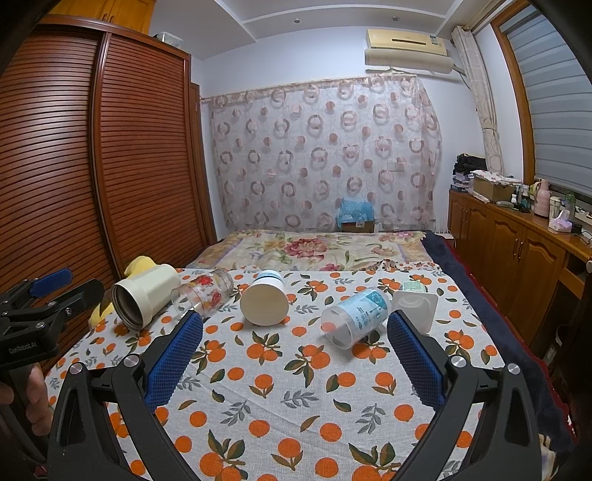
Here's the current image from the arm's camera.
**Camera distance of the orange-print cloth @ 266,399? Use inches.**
Roughly 8.1 in.

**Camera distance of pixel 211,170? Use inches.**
Roughly 88.8 in.

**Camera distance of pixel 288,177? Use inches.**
Roughly 84.9 in.

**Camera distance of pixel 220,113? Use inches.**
Roughly 79.7 in.

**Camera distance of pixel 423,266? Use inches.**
Roughly 37.8 in.

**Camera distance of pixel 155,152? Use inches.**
Roughly 38.2 in.

